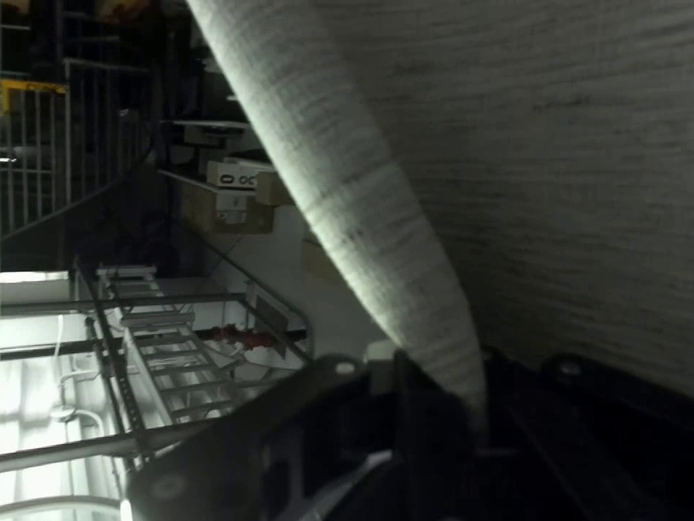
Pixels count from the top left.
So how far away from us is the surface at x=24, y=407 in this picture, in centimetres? 332.7 cm
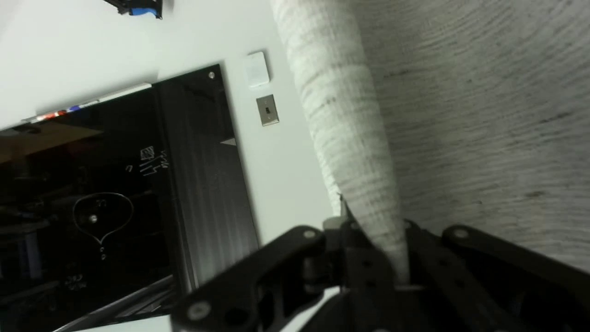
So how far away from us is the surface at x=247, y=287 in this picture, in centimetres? 9.4 cm
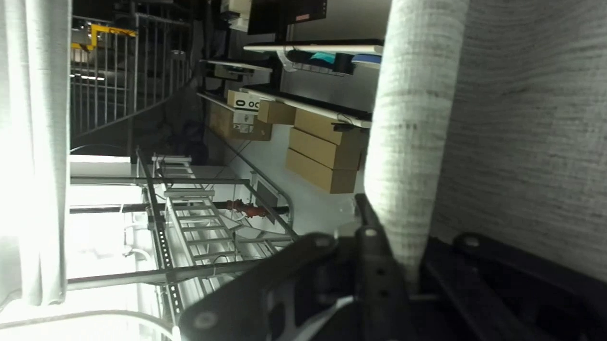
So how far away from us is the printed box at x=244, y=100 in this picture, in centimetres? 325.5 cm
